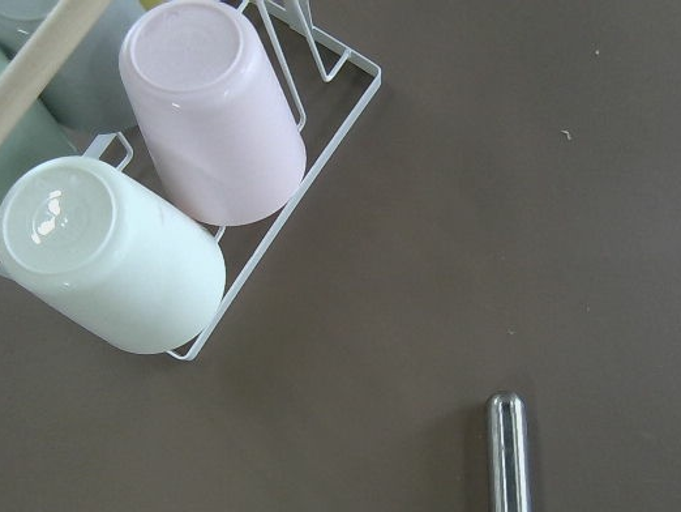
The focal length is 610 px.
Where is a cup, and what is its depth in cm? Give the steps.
Position in the image: (211, 110)
Endpoints: (145, 138), (278, 84)
Apparent span = √((278 − 145)² + (138 − 84)²) = 144 px
Physical span ≈ 6.2 cm
Depth = focal length × physical span / apparent span = 610 × 6.2 / 144 = 26.3 cm
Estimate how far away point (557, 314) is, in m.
0.390
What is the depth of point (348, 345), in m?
0.389
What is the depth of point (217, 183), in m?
0.276
